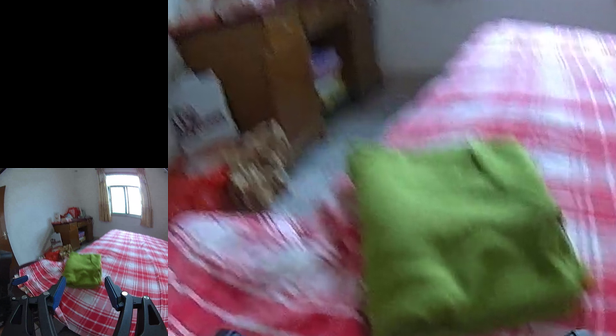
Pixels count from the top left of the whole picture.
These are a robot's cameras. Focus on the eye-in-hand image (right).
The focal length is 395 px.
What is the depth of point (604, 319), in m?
0.32
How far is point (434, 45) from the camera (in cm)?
217.4
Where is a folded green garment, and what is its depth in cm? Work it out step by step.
Pixel: (463, 242)
Edge pixels: (360, 247), (563, 224)
Size in pixels = √((563 - 360)² + (247 - 224)²) = 204 px
True size ≈ 19.5 cm
Distance = focal length × true size / size in pixels = 395 × 19.5 / 204 = 37.8 cm
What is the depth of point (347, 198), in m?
0.47
